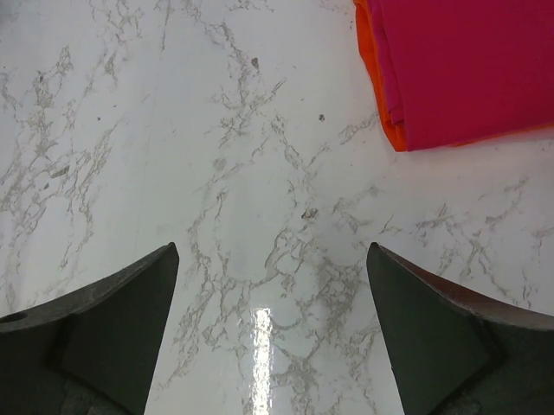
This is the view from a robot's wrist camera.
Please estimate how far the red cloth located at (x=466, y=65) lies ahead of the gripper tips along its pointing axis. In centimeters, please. 11.8 centimeters more.
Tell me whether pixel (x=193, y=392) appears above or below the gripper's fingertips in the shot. In the shot, pixel (x=193, y=392) is below the gripper's fingertips.
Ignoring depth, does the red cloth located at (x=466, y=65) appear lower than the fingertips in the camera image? No.
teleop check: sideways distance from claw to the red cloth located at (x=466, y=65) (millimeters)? 119 millimeters right, more or less.
